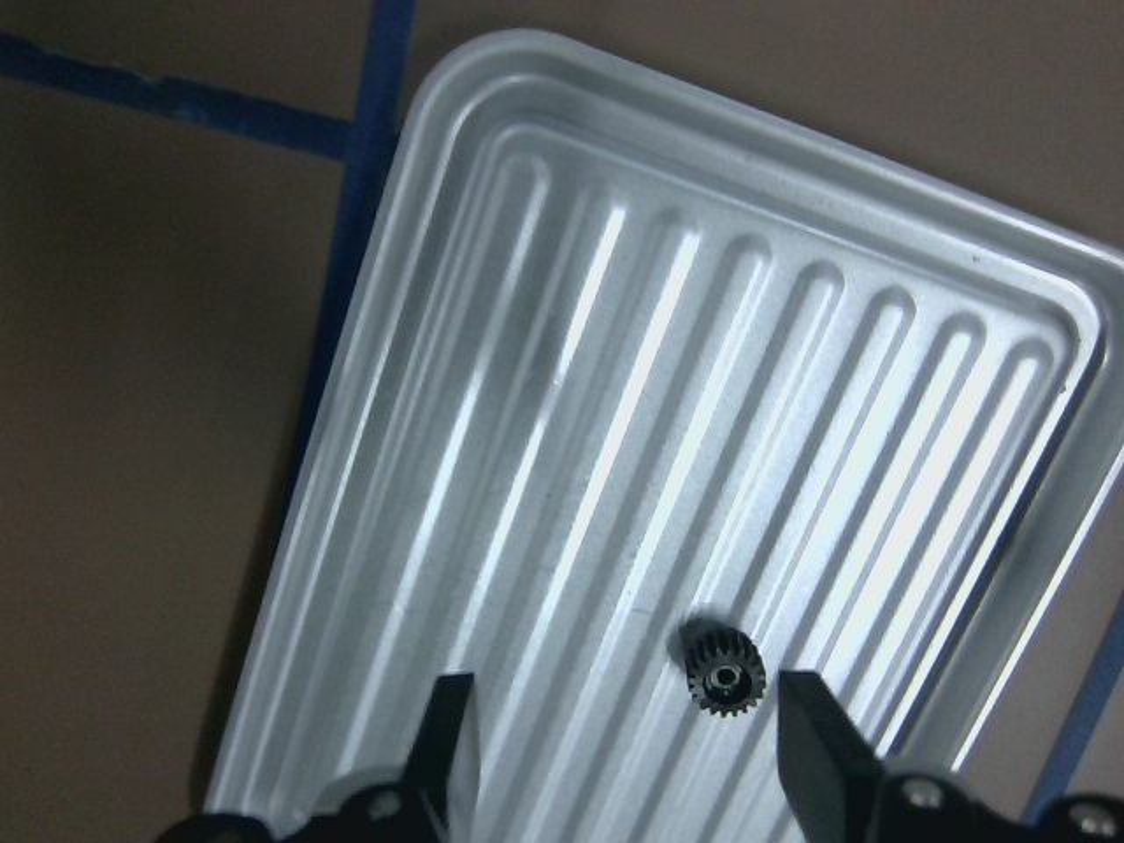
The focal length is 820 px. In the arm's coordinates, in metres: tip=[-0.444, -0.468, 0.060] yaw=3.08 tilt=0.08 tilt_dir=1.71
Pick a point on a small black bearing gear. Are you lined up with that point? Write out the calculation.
Small black bearing gear: pixel (724, 662)
Going straight down, the gripper lands at: (604, 579)
Offset right in the picture: about 0.032 m
Offset up in the picture: about -0.020 m
Picture right, in the arm's axes = (cos(yaw), sin(yaw)) = (cos(3.08), sin(3.08)) = (-0.998, 0.062)
Picture up, in the arm's axes = (-sin(yaw), cos(yaw)) = (-0.062, -0.998)
Move = offset right * picture right + offset up * picture up = 0.032 * (-0.998, 0.062) + (-0.020) * (-0.062, -0.998) = (-0.031, 0.022) m
New position = tip + move = (-0.444, -0.468) + (-0.031, 0.022) = (-0.475, -0.446) m
Distance to move = sqrt((-0.031)^2 + 0.022^2) = 0.038 m
Lined up (within 0.02 m)? 0.038 >= 0.02, so no
